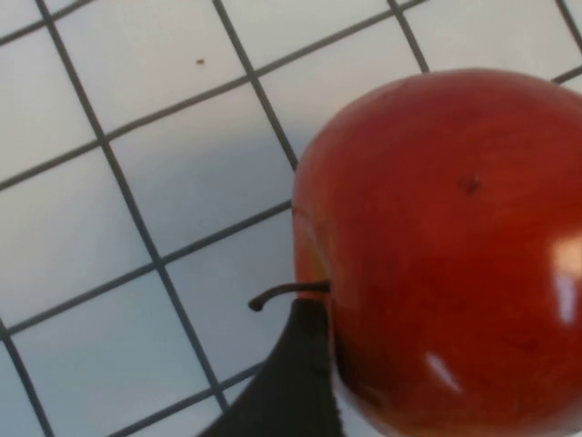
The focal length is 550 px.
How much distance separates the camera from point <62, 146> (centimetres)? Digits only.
16.5
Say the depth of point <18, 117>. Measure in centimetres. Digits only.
16.6
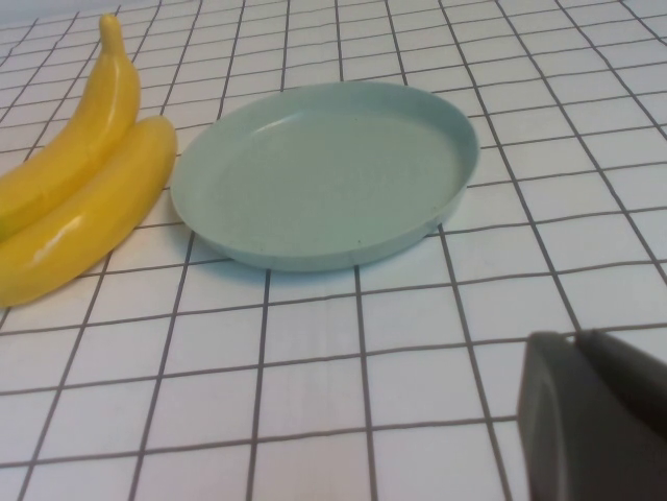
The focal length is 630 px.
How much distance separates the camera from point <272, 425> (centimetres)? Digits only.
26.9
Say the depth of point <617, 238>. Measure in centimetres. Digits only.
32.9
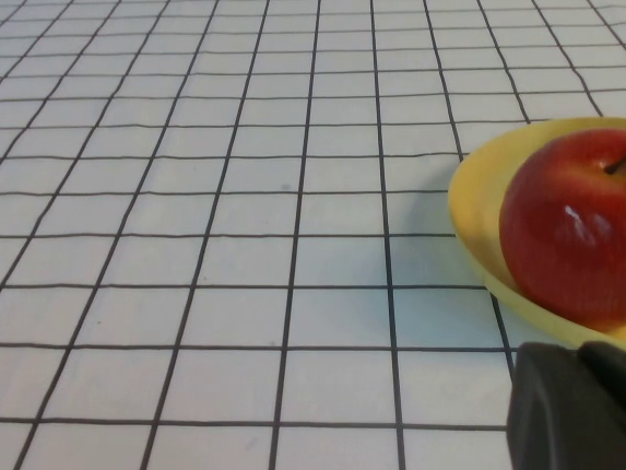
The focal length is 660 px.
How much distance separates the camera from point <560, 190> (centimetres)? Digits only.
25.6
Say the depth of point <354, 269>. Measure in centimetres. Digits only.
32.9
